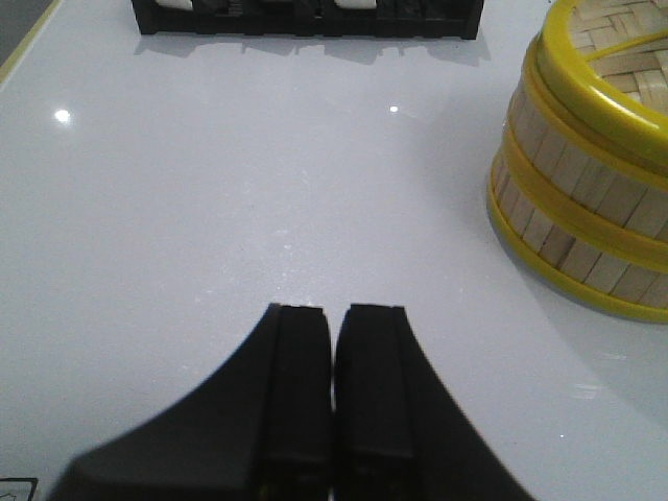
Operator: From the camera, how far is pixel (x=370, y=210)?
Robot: 431 millimetres
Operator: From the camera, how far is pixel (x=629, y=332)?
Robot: 359 millimetres
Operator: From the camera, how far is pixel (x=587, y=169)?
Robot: 315 millimetres
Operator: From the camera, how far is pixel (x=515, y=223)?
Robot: 393 millimetres
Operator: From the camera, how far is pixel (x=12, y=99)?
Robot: 526 millimetres
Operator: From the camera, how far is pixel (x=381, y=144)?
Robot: 489 millimetres
